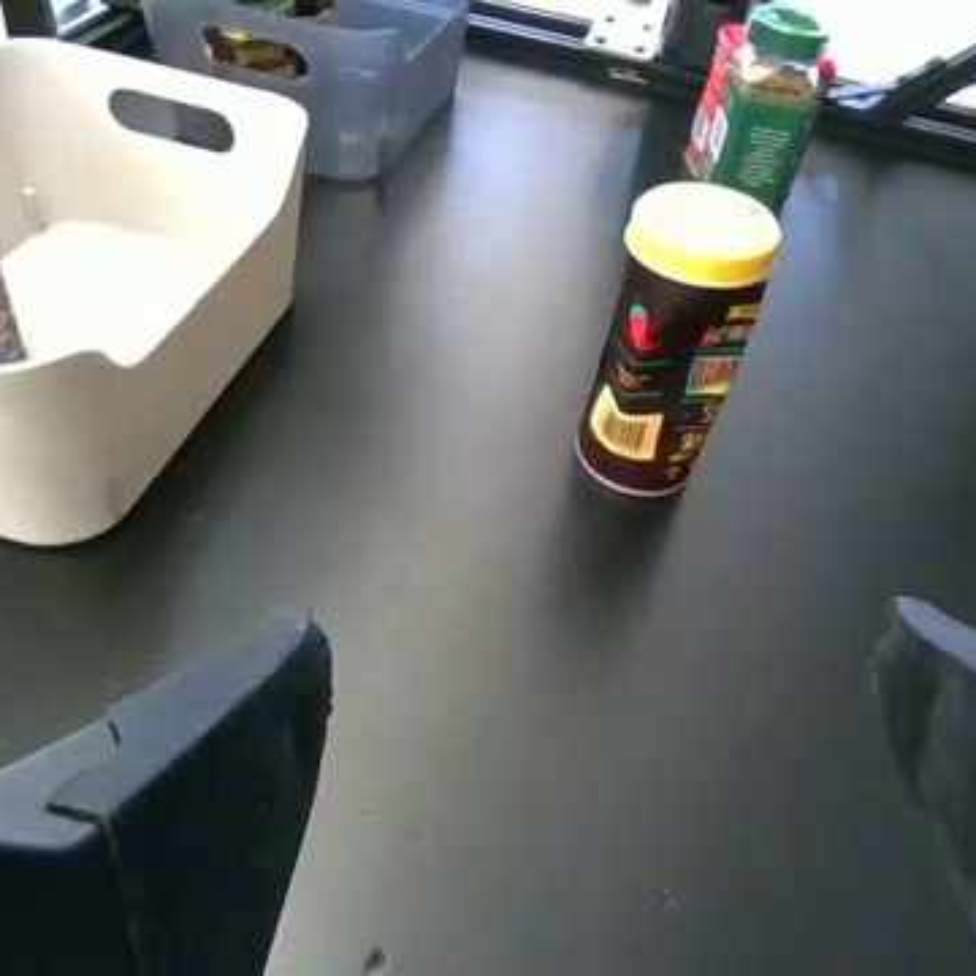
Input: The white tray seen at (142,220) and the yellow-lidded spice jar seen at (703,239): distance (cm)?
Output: 27.1 centimetres
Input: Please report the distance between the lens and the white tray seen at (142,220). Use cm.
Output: 40.4 centimetres
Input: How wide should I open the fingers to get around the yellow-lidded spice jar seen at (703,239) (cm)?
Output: 4.5 centimetres
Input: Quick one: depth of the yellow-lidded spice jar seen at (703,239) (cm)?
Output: 27.3 centimetres
